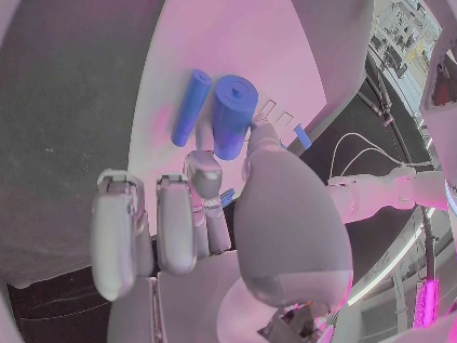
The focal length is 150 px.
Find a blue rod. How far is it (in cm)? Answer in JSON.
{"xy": [191, 105], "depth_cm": 9.4}
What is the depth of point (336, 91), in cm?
30.6
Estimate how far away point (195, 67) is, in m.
0.092
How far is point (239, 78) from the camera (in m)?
0.111
